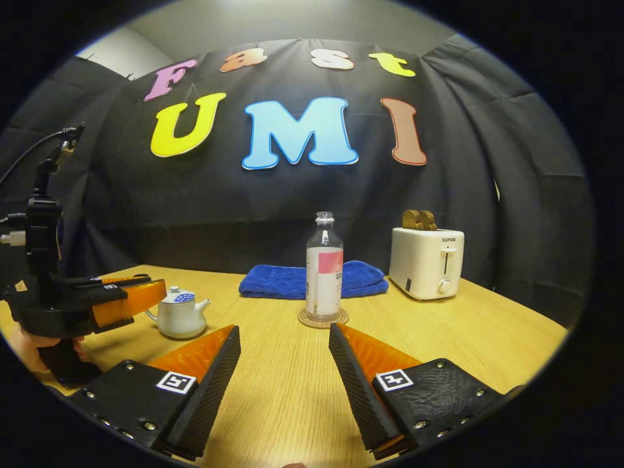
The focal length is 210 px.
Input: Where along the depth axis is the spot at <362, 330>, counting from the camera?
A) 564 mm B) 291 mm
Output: B
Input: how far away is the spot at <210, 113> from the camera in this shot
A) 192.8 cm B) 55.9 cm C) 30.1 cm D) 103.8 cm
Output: B
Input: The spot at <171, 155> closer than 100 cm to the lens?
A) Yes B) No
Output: A
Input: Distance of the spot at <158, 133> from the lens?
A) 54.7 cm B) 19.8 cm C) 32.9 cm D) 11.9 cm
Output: A
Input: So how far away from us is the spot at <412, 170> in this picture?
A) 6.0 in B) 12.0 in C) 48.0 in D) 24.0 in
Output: D
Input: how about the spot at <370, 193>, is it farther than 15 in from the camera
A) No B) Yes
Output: B
